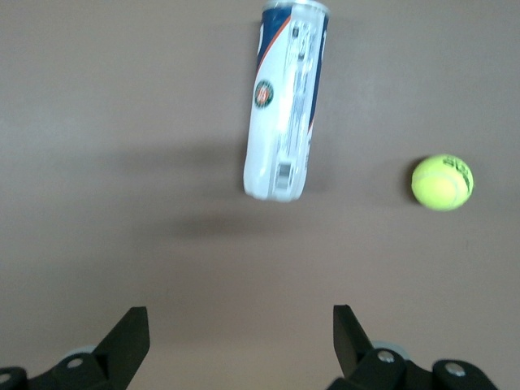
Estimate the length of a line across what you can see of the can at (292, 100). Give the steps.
Physical span ≈ 7.1 cm
Opposite edges: (252, 95), (315, 103)
Apparent span = √((315 - 252)² + (103 - 95)²) = 64 px
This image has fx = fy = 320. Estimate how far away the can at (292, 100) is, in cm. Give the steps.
Depth = focal length × physical span / apparent span = 320 × 7.1 / 64 = 35.5 cm
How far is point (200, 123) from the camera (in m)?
0.412
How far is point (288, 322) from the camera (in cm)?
46.7
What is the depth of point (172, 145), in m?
0.418
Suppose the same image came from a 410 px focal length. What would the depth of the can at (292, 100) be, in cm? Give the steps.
Depth = focal length × physical span / apparent span = 410 × 7.1 / 64 = 45.5 cm
